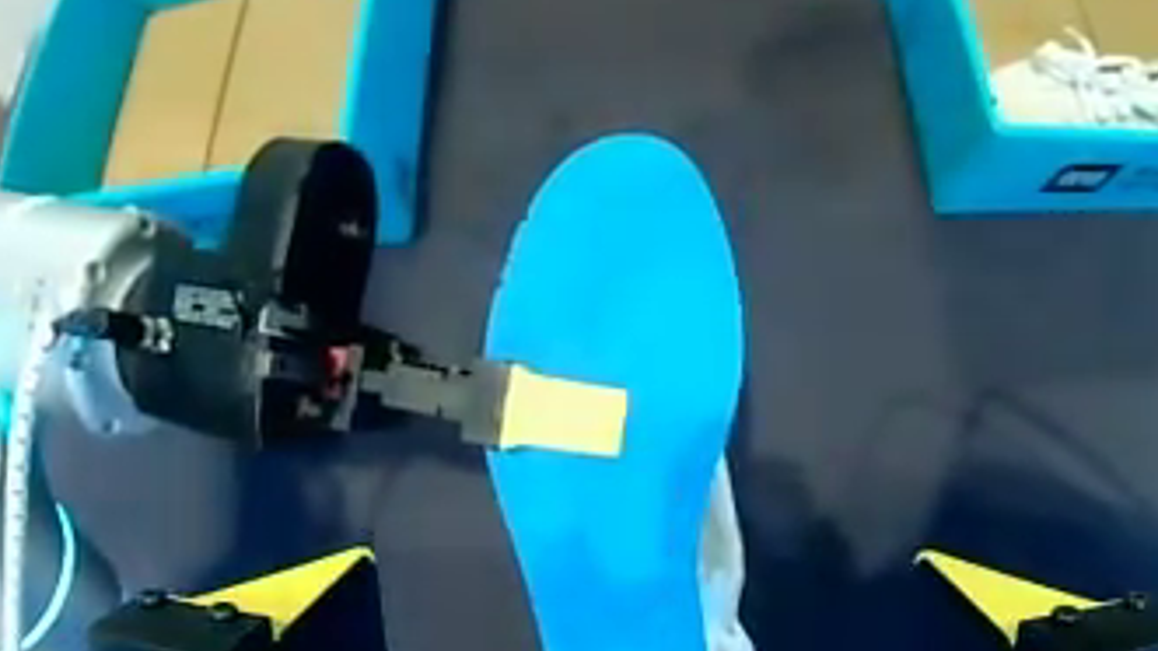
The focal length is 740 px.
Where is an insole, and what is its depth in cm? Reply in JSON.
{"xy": [617, 292], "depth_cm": 25.4}
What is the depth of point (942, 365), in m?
0.52
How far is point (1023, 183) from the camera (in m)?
0.49
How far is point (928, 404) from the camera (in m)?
0.51
